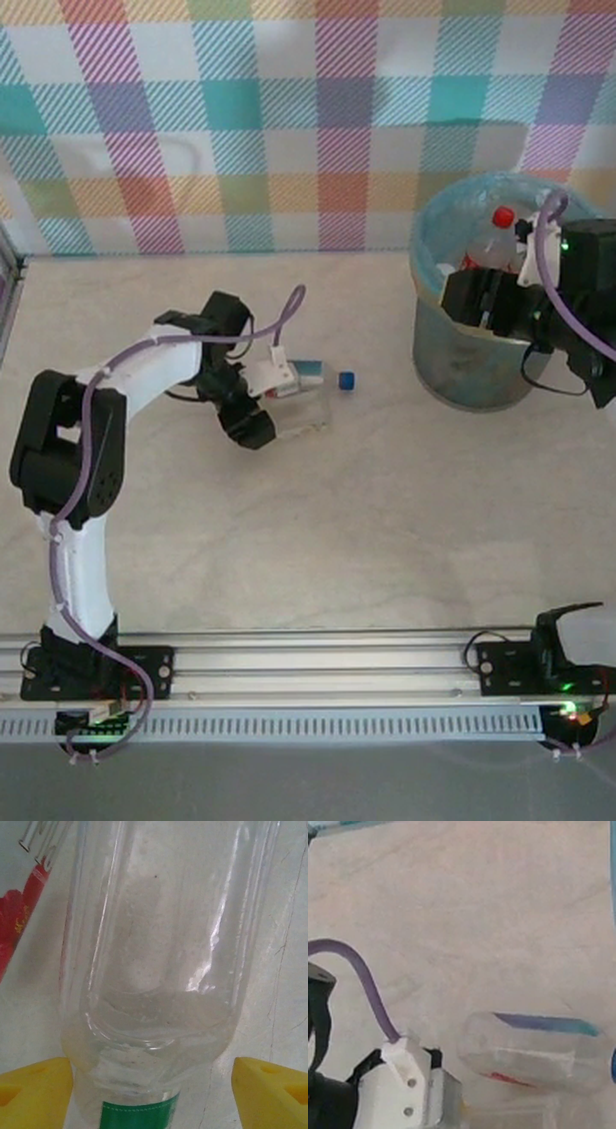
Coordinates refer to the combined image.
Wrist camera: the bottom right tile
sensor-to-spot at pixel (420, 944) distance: 66.5 cm.
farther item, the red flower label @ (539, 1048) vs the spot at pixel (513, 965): The spot at pixel (513, 965).
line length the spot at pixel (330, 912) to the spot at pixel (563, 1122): 47.5 cm.
